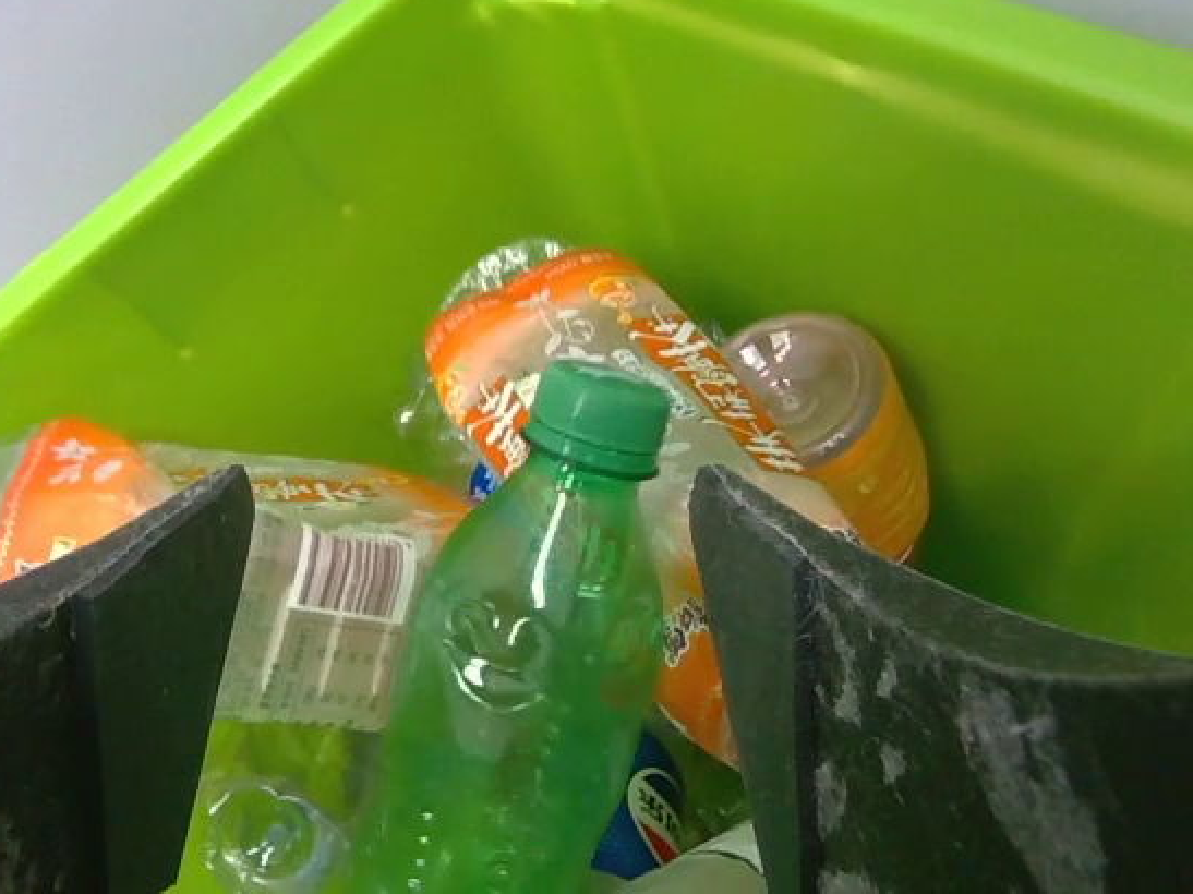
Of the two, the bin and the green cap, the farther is the bin.
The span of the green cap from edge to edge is 2.9 centimetres.
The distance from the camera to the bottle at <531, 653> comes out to 18.0 centimetres.
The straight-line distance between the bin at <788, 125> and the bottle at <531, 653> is 15.7 centimetres.
